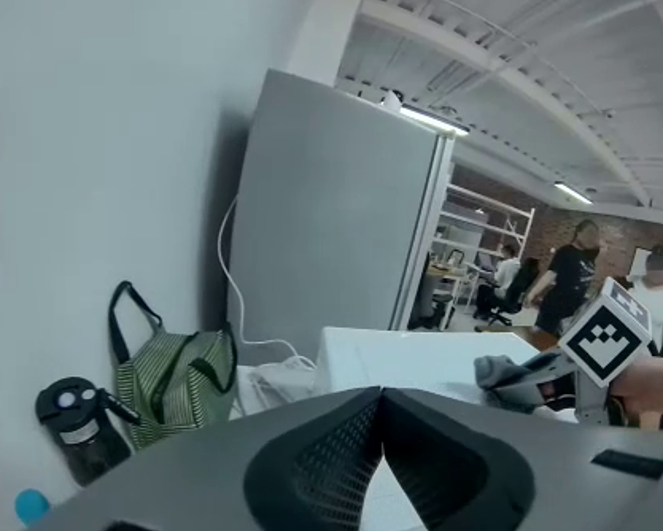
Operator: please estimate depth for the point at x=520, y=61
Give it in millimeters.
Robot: about 1239mm
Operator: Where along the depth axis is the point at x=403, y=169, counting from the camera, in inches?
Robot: about 24.7in
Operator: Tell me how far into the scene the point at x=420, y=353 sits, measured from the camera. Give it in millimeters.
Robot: about 330mm
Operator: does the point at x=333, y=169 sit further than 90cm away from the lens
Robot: no
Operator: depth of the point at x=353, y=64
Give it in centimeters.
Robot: about 212.5cm
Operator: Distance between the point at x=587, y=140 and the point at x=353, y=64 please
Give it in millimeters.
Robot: about 2827mm
